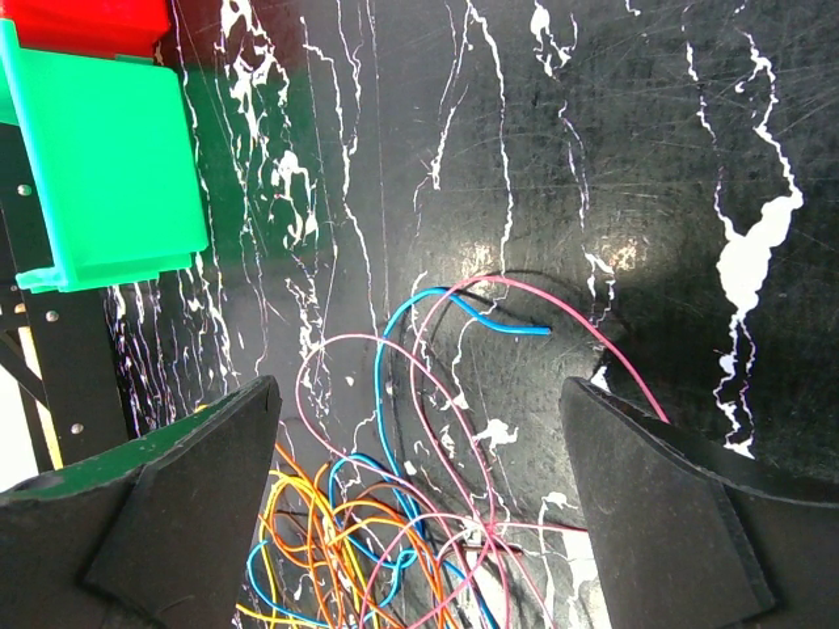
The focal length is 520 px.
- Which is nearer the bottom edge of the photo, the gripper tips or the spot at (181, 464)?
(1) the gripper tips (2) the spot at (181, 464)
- (2) the spot at (181, 464)
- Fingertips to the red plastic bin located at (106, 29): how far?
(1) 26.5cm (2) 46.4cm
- (1) 26.5cm
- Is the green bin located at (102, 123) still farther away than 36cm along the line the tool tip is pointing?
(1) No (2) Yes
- (1) No
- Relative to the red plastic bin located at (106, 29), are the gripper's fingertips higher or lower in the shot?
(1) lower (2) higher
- (1) lower
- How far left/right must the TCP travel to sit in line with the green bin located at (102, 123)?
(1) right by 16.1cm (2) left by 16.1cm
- (2) left by 16.1cm
